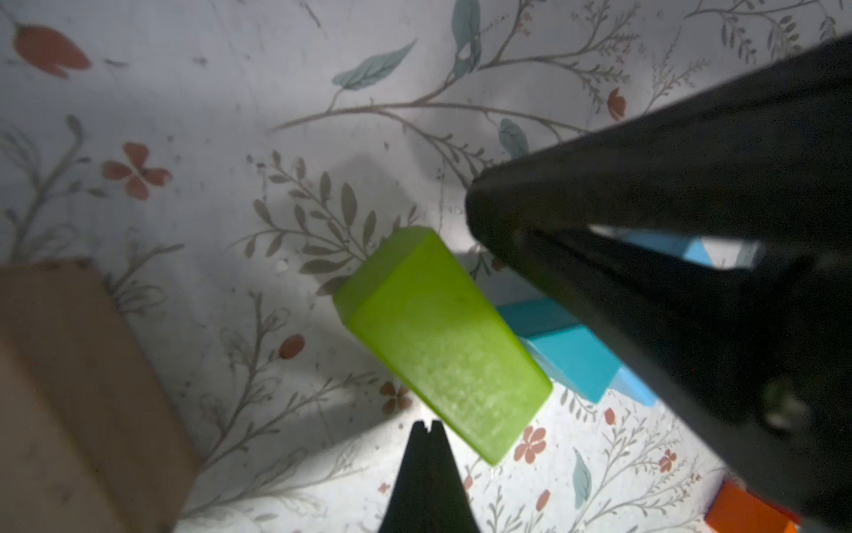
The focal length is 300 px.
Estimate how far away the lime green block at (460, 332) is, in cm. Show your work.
Physical span ≈ 2.8 cm
Opposite edges: (407, 386), (490, 303)
Span in the image = sqrt((490 - 407)^2 + (386 - 303)^2) = 117 px
Distance = focal length * physical span / span in the image = 300 * 2.8 / 117 = 7.2 cm
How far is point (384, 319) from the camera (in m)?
0.067
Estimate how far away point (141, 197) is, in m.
0.070
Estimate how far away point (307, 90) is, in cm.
8.1
